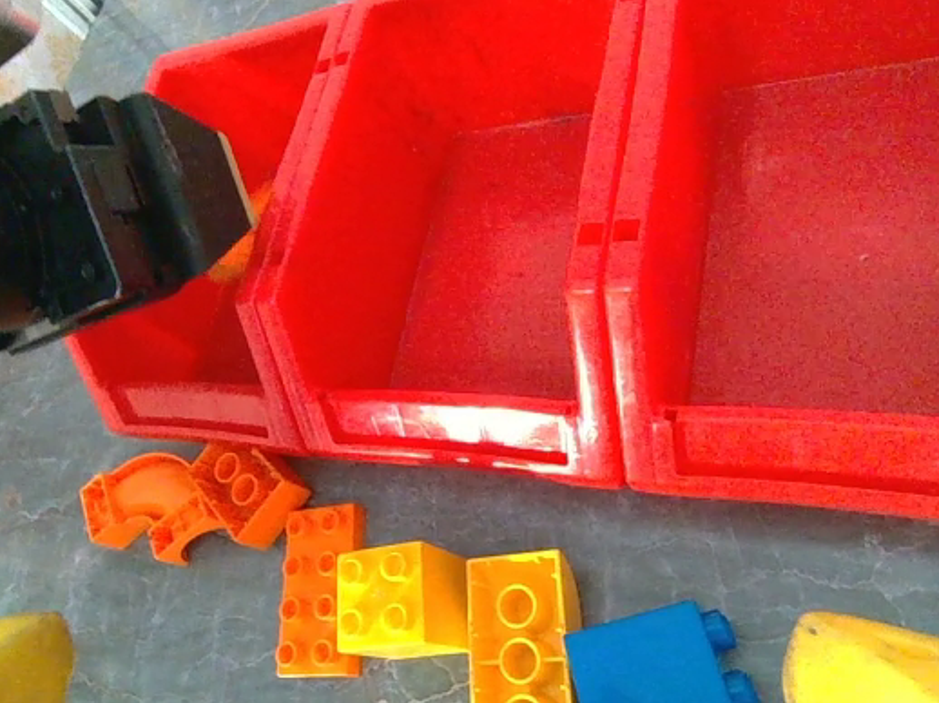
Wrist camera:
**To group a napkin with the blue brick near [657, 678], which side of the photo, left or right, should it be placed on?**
right

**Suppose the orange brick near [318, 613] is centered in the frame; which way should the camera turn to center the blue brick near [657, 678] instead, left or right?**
right

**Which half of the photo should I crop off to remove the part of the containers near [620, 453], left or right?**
right

